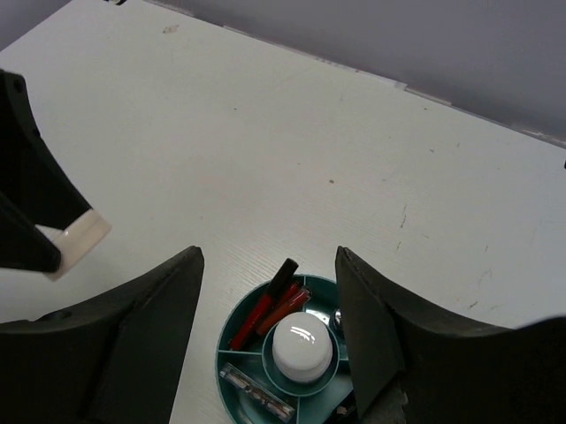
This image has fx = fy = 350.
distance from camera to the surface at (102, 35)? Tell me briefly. Close to 681 millimetres.
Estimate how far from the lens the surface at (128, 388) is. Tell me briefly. Estimated at 81 millimetres.
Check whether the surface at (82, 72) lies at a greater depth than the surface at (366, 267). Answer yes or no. yes
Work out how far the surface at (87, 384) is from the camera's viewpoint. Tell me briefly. 65 millimetres, roughly.
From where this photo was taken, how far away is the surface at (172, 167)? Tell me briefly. Roughly 517 millimetres.
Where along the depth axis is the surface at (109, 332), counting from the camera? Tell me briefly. Close to 72 millimetres.
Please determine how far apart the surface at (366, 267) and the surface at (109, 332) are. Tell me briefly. It's about 80 millimetres.
